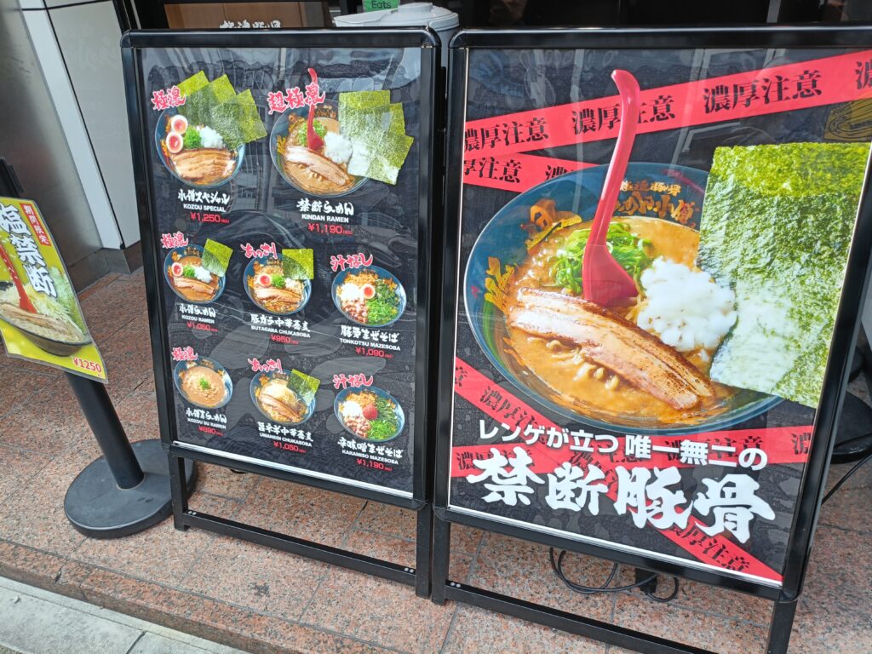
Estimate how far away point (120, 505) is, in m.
1.596
